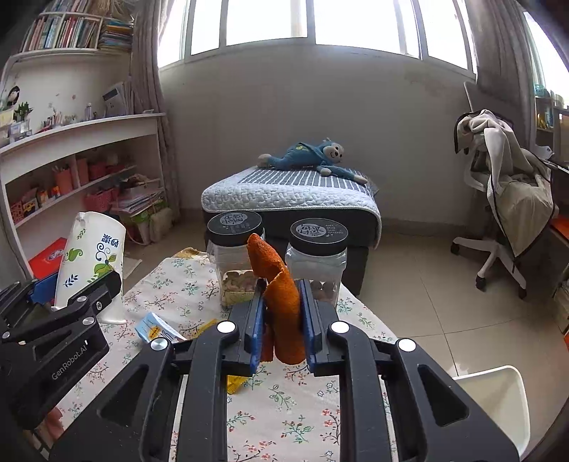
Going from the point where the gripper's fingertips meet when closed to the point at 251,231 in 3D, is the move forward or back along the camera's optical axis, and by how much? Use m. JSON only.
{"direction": "forward", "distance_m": 0.197}

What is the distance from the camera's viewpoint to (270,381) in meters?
0.26

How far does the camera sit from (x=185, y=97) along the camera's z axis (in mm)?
1044

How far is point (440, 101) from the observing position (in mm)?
820

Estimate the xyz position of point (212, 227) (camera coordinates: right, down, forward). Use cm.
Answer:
(-11.4, -0.8, 33.8)

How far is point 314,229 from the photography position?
34.4cm

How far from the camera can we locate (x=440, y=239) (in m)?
1.11

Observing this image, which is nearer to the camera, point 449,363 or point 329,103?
point 449,363

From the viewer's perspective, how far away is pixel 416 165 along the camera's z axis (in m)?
1.02

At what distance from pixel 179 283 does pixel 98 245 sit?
364 mm

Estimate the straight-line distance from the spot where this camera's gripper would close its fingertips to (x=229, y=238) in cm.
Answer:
20.8

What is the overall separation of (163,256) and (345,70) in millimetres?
1355

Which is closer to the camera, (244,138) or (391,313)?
(391,313)

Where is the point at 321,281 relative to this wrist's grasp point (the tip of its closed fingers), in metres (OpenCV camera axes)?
(0.055, 0.040, 0.202)

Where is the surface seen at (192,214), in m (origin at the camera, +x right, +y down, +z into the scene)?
(-0.613, -0.123, 1.368)

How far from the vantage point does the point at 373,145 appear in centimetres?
103.0

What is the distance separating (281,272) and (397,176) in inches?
47.26

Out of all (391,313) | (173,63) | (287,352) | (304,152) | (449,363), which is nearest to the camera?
(287,352)

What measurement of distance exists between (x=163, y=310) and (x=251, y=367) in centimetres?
40.2

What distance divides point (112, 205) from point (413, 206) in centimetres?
175.3

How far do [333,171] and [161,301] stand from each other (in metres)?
0.70

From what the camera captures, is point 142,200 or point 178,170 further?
point 178,170

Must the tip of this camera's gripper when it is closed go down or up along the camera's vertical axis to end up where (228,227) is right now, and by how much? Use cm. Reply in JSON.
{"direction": "up", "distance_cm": 4.4}

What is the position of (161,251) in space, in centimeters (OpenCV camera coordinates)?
(-66.6, 10.0, 106.1)

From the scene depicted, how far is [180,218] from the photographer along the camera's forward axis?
137.4 cm

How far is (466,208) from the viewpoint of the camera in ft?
3.43

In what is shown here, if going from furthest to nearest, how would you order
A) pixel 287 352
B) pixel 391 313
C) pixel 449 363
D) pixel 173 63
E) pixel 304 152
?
pixel 173 63
pixel 304 152
pixel 391 313
pixel 449 363
pixel 287 352
